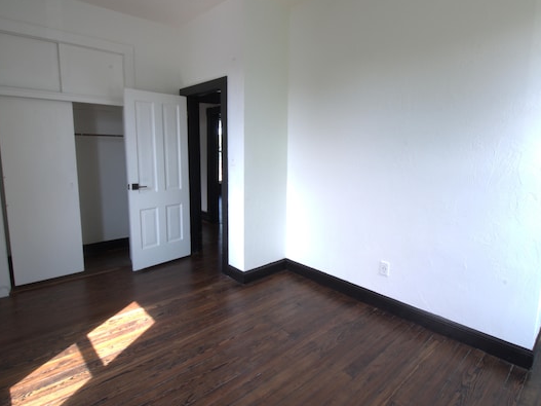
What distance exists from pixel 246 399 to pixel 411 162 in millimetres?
2109

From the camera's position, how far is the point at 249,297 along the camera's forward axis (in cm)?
302

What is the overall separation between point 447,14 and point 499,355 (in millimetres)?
2456

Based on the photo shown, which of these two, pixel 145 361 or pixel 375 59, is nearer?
pixel 145 361

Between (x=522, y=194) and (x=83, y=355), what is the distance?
3.17 metres

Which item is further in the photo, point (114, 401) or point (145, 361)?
point (145, 361)

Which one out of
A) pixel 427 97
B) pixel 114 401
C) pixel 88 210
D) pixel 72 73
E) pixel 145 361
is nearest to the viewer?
pixel 114 401

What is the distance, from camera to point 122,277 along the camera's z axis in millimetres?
3407

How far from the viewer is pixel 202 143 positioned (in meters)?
5.97

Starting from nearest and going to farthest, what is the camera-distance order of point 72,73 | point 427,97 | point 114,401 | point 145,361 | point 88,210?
point 114,401
point 145,361
point 427,97
point 72,73
point 88,210

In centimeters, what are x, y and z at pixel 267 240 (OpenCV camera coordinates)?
(-4, 42, 352)

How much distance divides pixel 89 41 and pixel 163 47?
2.81 feet

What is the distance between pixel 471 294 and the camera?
2357 millimetres

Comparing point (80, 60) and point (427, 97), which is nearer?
point (427, 97)

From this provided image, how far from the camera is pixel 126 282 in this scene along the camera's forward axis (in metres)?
3.28

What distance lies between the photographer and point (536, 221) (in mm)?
2075

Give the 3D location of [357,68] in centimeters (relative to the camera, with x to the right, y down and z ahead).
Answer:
(80, -124, 284)

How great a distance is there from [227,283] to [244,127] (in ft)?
5.48

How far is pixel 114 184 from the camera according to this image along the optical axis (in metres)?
4.18

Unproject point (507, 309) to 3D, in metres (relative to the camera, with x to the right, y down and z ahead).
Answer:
(1.63, 0.73, 2.22)

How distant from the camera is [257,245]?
3.41 m

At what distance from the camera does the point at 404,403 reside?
1827 millimetres

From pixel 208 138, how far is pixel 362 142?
3738mm
